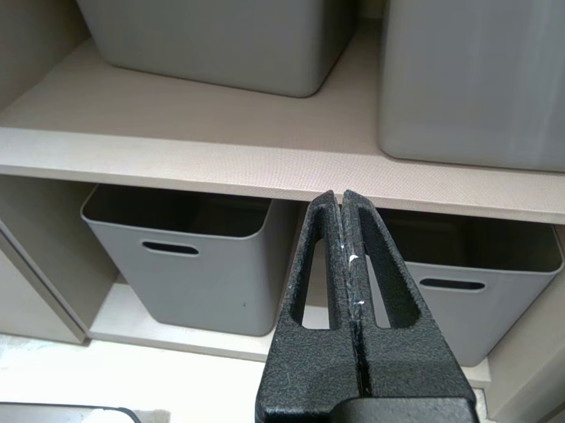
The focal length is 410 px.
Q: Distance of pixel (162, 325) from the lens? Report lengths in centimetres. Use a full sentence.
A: In camera coordinates, pixel (162, 325) has a depth of 74.4 cm.
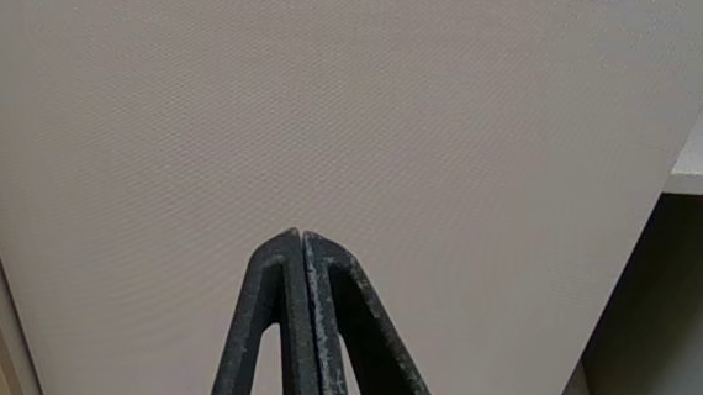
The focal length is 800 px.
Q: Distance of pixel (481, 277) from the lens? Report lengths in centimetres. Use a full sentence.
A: In camera coordinates, pixel (481, 277) has a depth of 53.1 cm.
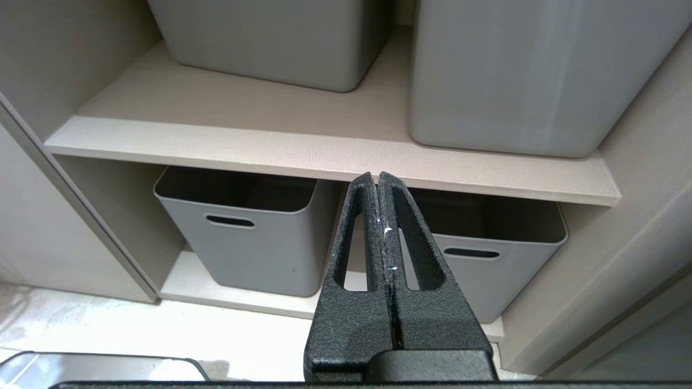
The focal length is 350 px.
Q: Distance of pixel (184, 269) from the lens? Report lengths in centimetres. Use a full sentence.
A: In camera coordinates, pixel (184, 269) has a depth of 75.2 cm.
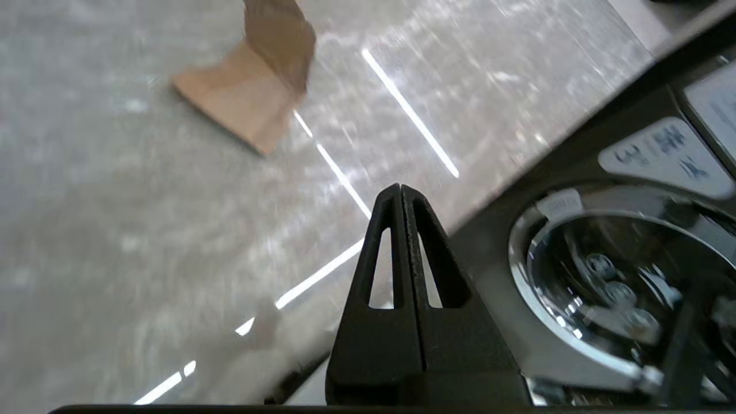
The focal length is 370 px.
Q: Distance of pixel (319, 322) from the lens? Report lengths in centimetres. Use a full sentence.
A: In camera coordinates, pixel (319, 322) has a depth of 26.0 cm.
